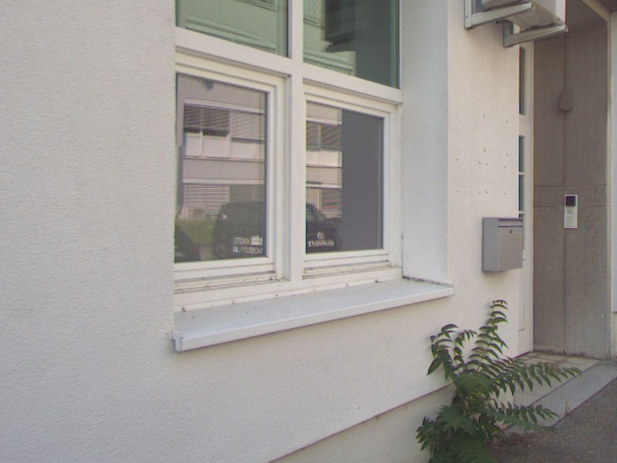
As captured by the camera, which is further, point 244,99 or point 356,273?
point 356,273

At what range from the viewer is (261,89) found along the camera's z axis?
2913 mm

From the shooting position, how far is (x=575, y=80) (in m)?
5.82

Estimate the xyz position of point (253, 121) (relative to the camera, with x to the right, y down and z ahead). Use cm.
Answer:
(-25, -48, 282)

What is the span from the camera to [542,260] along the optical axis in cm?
608

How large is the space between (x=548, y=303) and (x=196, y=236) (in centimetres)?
462

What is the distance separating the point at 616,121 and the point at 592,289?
66.7 inches

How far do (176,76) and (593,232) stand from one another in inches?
191

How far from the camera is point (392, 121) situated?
3.61 m

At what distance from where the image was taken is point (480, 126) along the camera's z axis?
12.0ft

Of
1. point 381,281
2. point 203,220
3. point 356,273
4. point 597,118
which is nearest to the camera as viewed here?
point 203,220

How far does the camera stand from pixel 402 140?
141 inches

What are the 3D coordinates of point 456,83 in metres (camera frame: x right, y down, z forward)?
(0.87, -0.84, 3.46)

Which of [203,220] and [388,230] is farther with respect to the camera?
[388,230]

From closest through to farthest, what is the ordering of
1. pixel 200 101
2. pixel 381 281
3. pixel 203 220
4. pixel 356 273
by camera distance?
1. pixel 200 101
2. pixel 203 220
3. pixel 356 273
4. pixel 381 281

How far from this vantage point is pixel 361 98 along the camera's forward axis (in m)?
3.48

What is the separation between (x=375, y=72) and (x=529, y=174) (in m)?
3.12

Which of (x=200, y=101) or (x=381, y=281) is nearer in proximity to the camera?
(x=200, y=101)

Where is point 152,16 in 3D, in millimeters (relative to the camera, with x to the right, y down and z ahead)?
(-543, -730, 2230)

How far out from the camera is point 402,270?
3607 mm

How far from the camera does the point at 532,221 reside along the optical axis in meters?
6.15

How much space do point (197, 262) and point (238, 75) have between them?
0.83m

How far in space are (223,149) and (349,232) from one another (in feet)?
4.69
